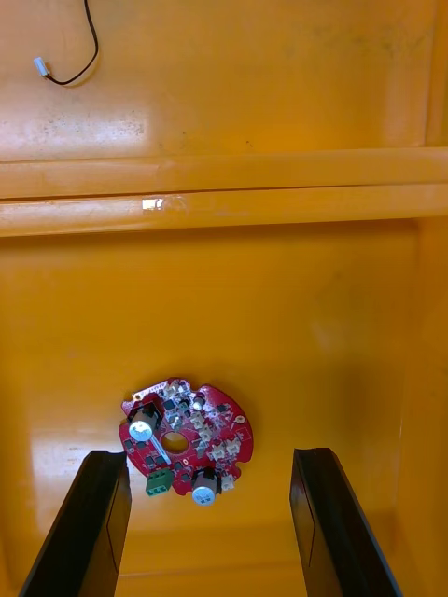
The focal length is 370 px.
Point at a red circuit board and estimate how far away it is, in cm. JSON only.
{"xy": [228, 427], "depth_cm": 24.1}
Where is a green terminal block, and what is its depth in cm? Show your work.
Location: (159, 481)
Edges: (145, 486), (173, 477)
Size in pixels = √((173 − 145)² + (486 − 477)²) = 29 px
Actual size ≈ 1.9 cm
Distance from the camera = focal length × actual size ÷ size in pixels = 370 × 1.9 ÷ 29 = 24.2 cm
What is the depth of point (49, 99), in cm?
20.6
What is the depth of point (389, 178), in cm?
16.1
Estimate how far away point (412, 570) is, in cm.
27.1
